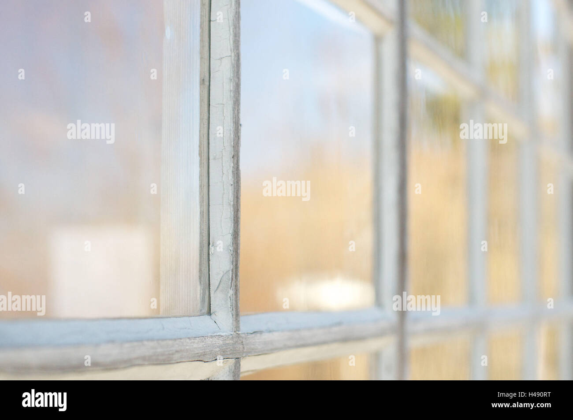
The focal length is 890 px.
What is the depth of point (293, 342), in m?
1.051
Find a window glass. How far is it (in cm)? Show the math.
Pixel: (437, 192)
Edge pixels: (429, 68), (442, 304)
Size in pixels = √((442 - 429)² + (304 - 68)²) = 236 px
Physical size ≈ 38.0 cm
Distance from the camera = focal length · physical size / size in pixels = 890 · 38.0 / 236 = 143.3 cm
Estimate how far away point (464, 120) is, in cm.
152.7
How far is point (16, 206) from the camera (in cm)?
86.0
